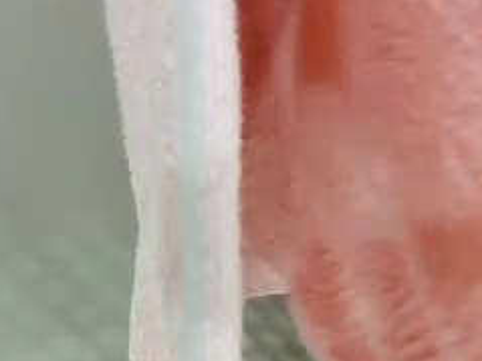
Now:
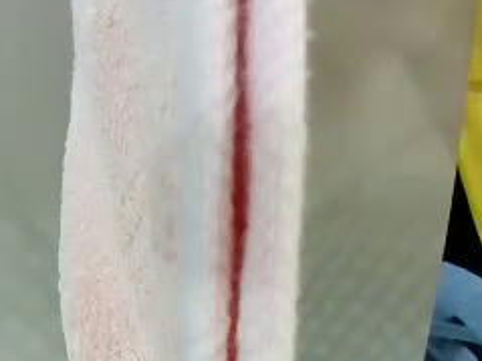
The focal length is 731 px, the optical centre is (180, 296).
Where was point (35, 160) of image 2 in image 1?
[86, 164]
